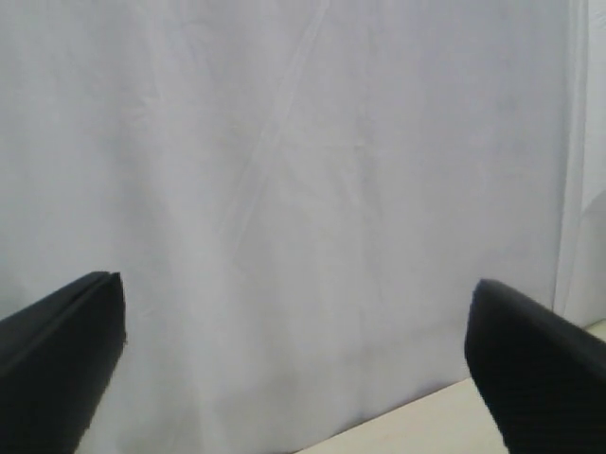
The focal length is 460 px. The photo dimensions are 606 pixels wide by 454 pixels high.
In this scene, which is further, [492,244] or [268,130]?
[492,244]

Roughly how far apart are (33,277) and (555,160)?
84.9 cm

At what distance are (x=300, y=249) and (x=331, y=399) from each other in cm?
24.8

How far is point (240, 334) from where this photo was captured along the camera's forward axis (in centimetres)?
63.5

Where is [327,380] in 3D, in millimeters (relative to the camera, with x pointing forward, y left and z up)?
(711, -39, -266)

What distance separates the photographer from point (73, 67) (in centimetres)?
49.2

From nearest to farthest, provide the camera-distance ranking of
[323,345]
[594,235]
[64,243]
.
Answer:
[64,243]
[323,345]
[594,235]

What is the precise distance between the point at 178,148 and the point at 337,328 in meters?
0.360

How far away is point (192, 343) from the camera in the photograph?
1.979 ft

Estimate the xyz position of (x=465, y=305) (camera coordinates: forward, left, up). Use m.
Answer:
(0.825, -0.289, -0.176)

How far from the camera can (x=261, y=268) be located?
0.635 meters

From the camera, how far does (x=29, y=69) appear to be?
0.474 metres

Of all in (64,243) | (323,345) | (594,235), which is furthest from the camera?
(594,235)

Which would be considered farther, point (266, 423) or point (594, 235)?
point (594, 235)

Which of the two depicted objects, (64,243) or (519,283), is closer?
(64,243)

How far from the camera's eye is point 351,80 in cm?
64.6

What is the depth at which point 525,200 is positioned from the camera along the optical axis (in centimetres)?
84.9

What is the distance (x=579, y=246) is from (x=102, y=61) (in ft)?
3.025

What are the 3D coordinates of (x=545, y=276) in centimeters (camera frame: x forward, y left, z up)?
(92.0, -47.8, -13.8)

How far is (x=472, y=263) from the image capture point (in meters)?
0.818

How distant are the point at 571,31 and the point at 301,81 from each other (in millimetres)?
527

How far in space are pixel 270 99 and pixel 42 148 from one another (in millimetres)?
266

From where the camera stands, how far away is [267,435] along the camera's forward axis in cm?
67.3
